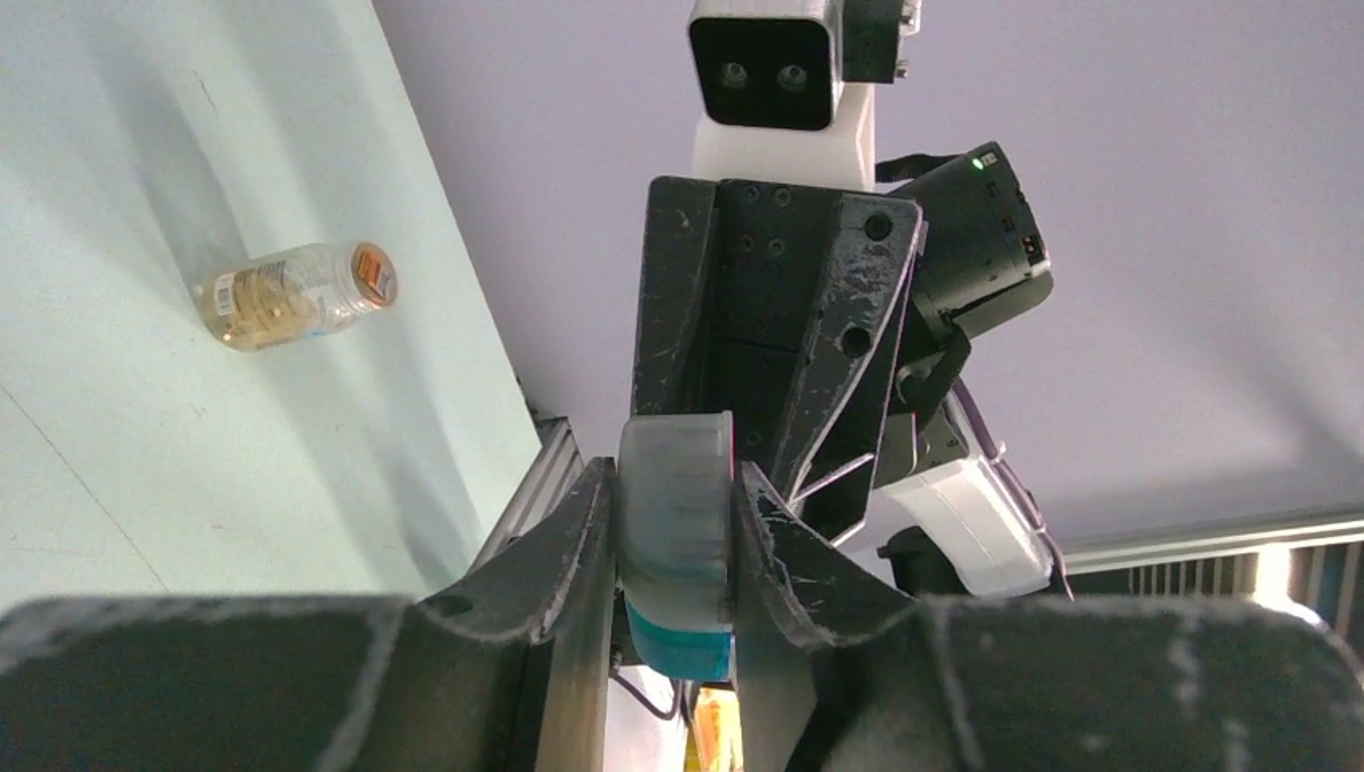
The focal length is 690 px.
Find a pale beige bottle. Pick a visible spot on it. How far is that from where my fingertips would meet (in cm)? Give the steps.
Where the fingertips would meet: pixel (679, 475), depth: about 14.9 cm
Pale beige bottle: pixel (296, 296), depth: about 36.7 cm
Forward = object depth - fingertip depth = 36.7 - 14.9 = 21.8 cm
Right of the fingertips: about -20.7 cm
Down from the fingertips: about -6.7 cm
Straight-line distance = sqrt(forward^2 + right^2 + down^2) = sqrt(21.8^2 + (-20.7)^2 + (-6.7)^2) = 30.8 cm
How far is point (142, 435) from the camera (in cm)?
33.1
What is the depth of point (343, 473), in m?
0.462
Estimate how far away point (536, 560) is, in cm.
9.0
